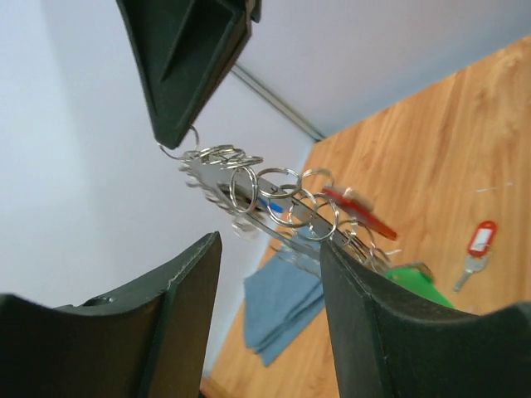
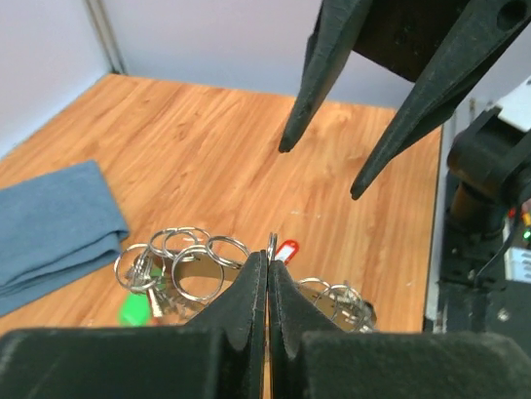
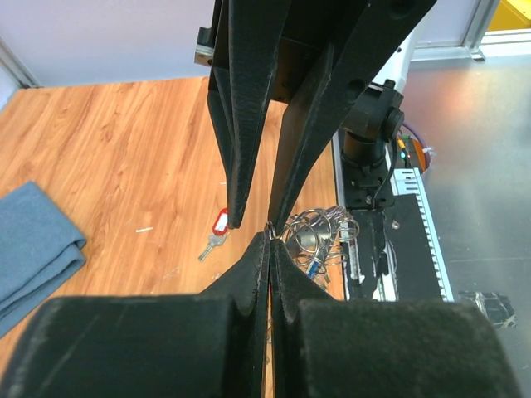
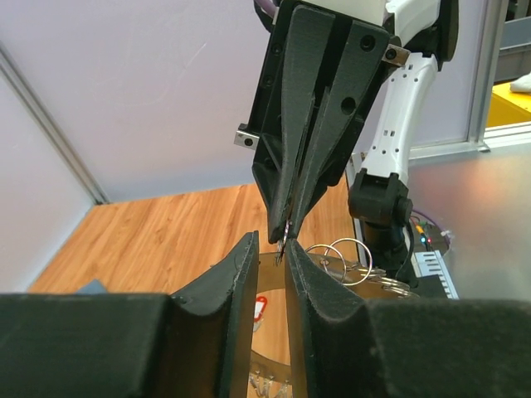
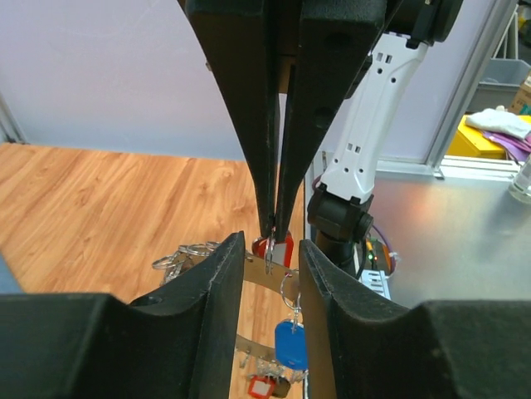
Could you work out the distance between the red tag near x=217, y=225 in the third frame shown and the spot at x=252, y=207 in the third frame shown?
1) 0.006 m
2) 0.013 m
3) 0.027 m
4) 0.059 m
4
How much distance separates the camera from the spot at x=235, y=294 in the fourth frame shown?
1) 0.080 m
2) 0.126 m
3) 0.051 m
1
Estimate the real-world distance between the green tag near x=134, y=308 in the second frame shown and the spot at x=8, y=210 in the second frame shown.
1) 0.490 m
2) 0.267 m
2
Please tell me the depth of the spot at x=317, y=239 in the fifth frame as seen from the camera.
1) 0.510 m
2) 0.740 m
1
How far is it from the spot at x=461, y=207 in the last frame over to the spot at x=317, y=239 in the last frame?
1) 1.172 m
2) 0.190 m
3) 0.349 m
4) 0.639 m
3
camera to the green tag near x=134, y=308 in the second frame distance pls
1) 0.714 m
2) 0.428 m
2
